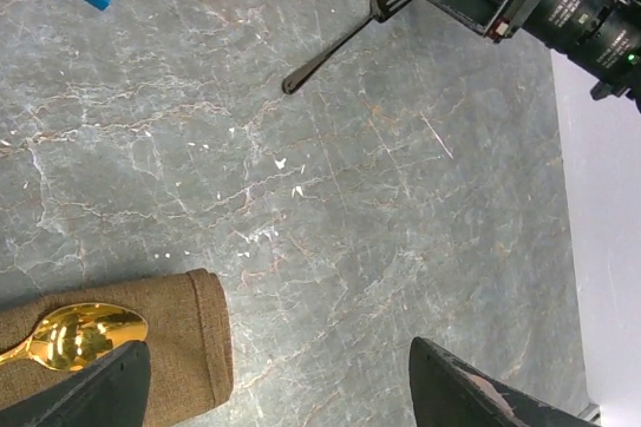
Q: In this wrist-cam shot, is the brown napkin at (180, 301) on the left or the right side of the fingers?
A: Left, judging by the image.
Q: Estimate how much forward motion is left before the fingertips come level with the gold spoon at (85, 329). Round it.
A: About 6 cm along the axis.
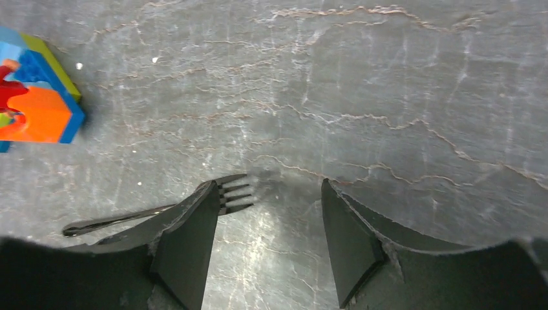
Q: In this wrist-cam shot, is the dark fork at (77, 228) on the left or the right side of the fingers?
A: Left, judging by the image.
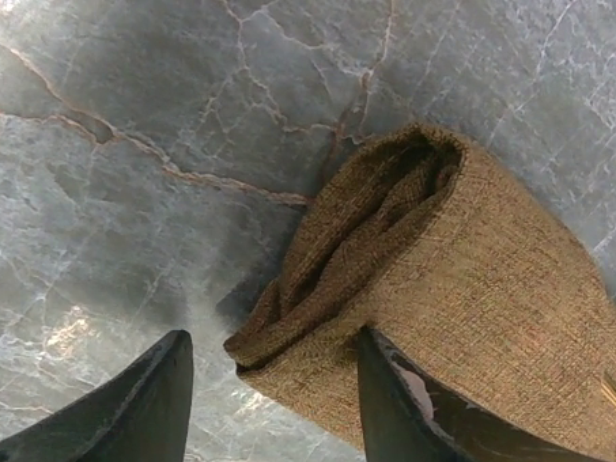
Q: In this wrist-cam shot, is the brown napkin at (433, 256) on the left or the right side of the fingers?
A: Right, judging by the image.
